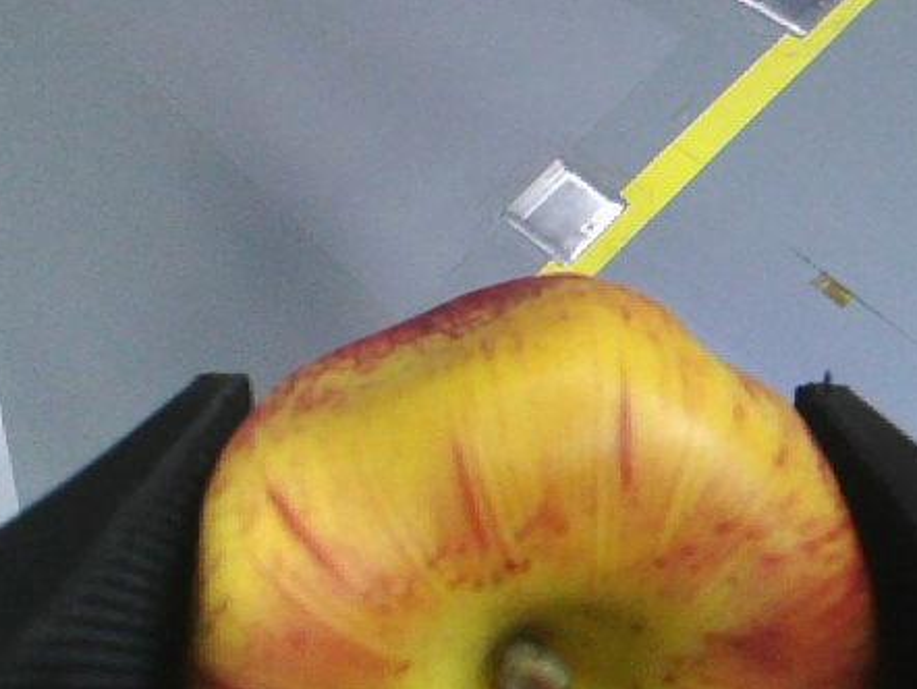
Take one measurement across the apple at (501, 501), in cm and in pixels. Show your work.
Physical size ≈ 6.2 cm
Edge pixels: (206, 501), (843, 501)
Size in pixels = 843 − 206 = 637 px
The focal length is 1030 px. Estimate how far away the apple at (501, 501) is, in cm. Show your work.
Depth = focal length × physical size ÷ size in pixels = 1030 × 6.2 ÷ 637 = 10.0 cm
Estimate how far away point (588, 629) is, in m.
0.101
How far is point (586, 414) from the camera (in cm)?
9.6
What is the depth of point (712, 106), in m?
1.304
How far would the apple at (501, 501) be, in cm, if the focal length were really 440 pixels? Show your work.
Depth = focal length × physical size ÷ size in pixels = 440 × 6.2 ÷ 637 = 4.3 cm
